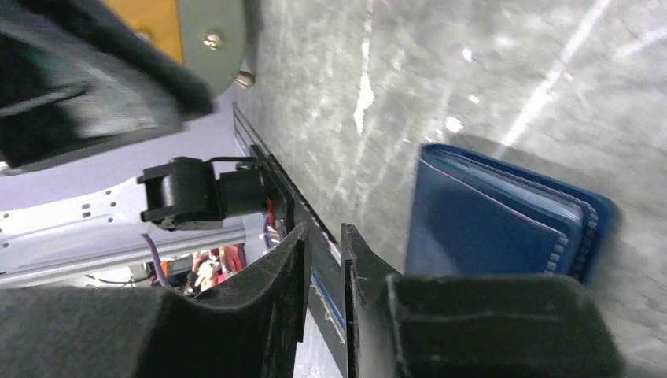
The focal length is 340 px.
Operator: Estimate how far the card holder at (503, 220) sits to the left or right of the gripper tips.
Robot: right: 2.3 in
